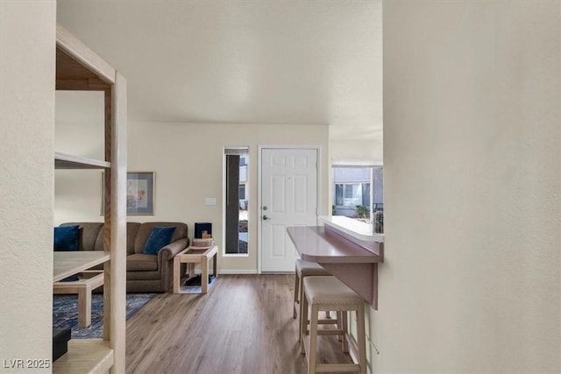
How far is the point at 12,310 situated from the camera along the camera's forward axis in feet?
1.70

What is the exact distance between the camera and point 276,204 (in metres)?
4.50

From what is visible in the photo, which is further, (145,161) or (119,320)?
(145,161)

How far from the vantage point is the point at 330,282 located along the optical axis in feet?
6.58

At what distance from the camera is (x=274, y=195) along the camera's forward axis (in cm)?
450

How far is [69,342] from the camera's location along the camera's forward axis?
1.12 metres

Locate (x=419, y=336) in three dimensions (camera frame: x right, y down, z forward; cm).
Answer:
(58, 63, 116)

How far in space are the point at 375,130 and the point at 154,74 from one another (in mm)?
3850

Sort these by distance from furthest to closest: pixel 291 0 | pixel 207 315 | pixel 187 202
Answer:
pixel 187 202 → pixel 207 315 → pixel 291 0

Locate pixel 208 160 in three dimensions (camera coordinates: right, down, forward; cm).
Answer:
(-117, -43, 447)

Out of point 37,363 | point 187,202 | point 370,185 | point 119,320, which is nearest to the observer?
point 37,363

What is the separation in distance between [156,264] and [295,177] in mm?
2394

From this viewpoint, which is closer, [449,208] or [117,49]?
[449,208]

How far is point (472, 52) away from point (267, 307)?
9.99ft

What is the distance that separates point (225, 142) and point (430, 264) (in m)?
3.85

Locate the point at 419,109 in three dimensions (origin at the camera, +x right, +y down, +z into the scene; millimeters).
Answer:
(588, -327, 1171)

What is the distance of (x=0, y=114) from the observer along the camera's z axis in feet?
1.63

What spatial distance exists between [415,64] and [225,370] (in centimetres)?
232

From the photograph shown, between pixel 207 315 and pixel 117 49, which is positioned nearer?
pixel 117 49

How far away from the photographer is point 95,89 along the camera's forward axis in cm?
116

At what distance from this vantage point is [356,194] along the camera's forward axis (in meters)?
7.28

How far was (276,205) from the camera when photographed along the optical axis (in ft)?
14.8

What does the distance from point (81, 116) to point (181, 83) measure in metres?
2.36
